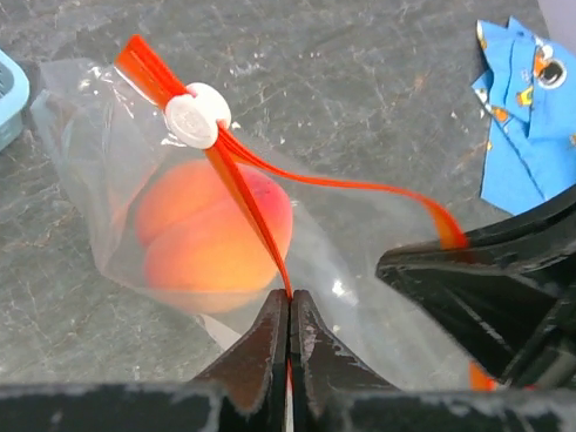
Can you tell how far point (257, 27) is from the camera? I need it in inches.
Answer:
~17.3 in
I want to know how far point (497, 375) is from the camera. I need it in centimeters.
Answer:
~19.5 cm
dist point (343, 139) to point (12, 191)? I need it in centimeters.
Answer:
~28.7 cm
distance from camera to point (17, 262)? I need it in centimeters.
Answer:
~31.9 cm
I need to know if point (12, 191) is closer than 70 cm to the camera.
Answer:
Yes
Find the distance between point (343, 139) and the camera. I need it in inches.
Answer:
~17.9 in
